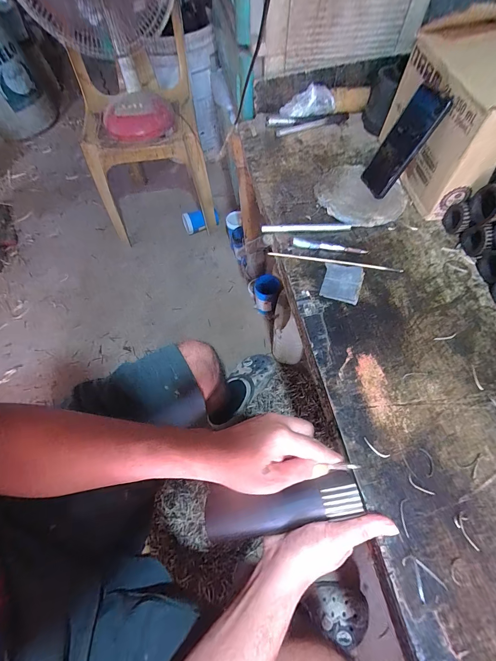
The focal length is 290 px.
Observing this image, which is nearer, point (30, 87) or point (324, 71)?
point (324, 71)

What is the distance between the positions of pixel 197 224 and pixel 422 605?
1.252 metres

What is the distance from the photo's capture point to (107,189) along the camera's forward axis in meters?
1.039

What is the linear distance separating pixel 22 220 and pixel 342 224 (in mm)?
1536

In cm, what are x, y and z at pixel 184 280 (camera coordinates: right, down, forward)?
(-26.7, -21.1, 120.9)

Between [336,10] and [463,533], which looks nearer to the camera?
[463,533]

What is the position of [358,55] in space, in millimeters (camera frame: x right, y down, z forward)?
(264, -656, 684)

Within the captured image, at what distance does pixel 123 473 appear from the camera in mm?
292

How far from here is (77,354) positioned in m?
1.024

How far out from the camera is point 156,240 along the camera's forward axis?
4.325 ft

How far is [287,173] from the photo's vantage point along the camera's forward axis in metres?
0.624

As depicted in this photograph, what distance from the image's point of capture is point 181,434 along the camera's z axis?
12.28 inches

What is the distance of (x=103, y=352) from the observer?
100.0cm

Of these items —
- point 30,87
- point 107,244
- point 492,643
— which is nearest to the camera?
point 492,643

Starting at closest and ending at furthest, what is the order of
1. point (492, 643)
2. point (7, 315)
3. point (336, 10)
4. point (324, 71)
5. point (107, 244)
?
point (492, 643), point (336, 10), point (324, 71), point (7, 315), point (107, 244)

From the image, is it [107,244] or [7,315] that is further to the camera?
[107,244]

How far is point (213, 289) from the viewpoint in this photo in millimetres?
1153

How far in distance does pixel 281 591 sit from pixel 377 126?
840 mm

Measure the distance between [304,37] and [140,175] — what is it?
101.5 centimetres

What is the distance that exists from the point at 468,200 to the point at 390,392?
0.371 m

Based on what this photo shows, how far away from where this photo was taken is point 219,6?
0.903 meters

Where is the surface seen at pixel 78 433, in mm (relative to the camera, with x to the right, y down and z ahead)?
(-172, 105, 291)

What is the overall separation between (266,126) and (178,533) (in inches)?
40.68
